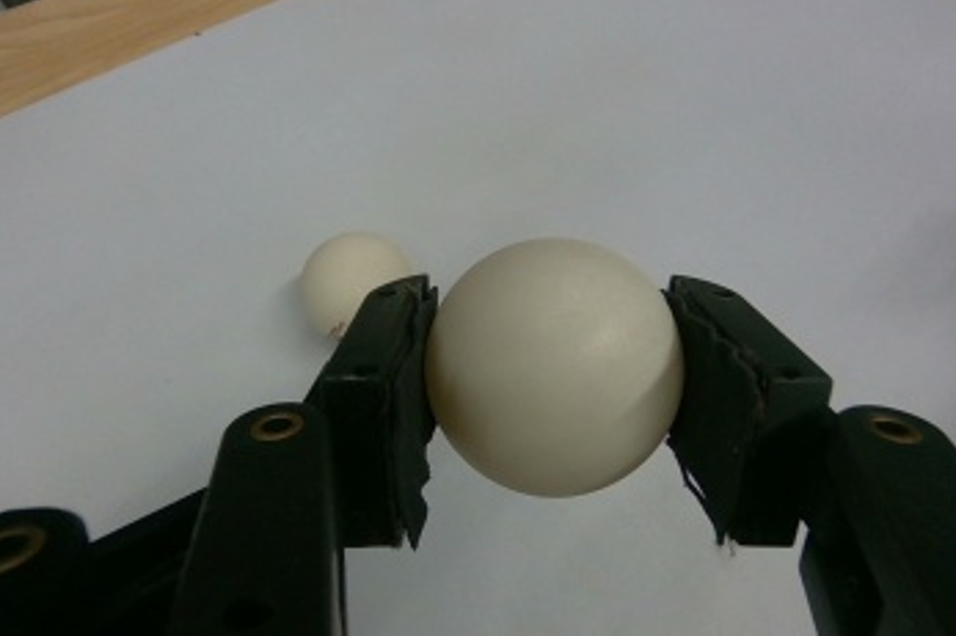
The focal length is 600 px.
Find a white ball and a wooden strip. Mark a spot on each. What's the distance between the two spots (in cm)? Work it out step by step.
White ball: pixel (555, 356), depth ≈ 8.0 cm
Wooden strip: pixel (17, 56), depth ≈ 30.2 cm
Gap in the image plane ≈ 28.4 cm
Depth gap = 30.2 - 8.0 = 22.2 cm
Distance = sqrt(gap in the image plane^2 + depth gap^2) = sqrt(28.4^2 + 22.2^2) = 36.0 cm
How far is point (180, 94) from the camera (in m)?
0.27
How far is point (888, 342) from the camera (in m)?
0.25
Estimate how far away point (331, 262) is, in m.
0.20
